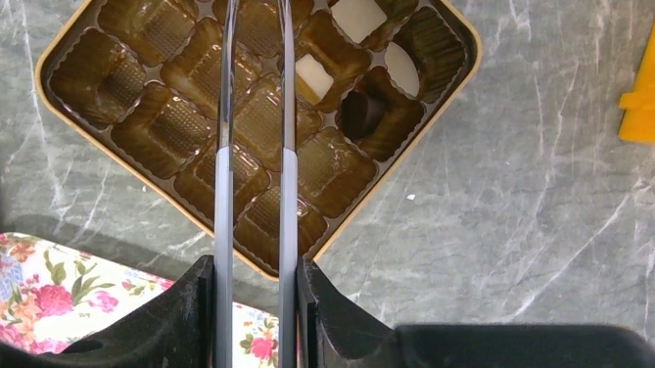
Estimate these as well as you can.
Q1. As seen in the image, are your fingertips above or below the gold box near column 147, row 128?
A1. below

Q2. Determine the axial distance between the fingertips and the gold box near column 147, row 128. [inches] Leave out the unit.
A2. 5.3

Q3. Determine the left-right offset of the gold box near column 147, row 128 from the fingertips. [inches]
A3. left: 3.0

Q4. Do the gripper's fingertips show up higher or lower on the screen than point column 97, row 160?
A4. lower

